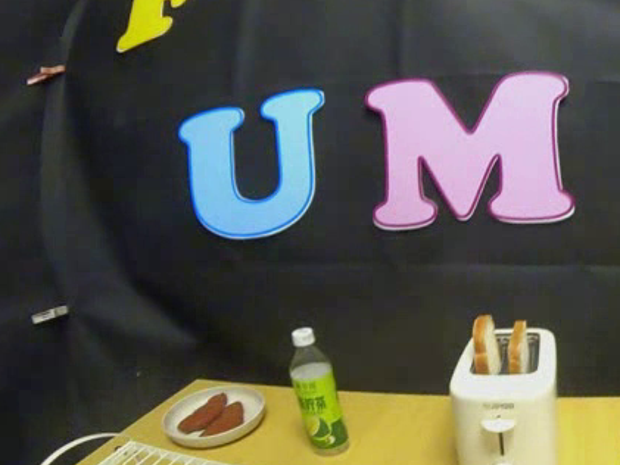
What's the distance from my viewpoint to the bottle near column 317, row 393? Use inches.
It's about 24.7in away.
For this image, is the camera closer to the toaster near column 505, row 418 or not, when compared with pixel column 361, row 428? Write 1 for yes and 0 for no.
1
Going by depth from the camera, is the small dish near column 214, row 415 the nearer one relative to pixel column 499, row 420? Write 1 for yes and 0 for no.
0
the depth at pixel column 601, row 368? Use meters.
It's about 0.709m away.
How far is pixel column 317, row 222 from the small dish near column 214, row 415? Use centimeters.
Just about 43.7cm.
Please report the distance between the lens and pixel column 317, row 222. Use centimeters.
Close to 90.2cm.
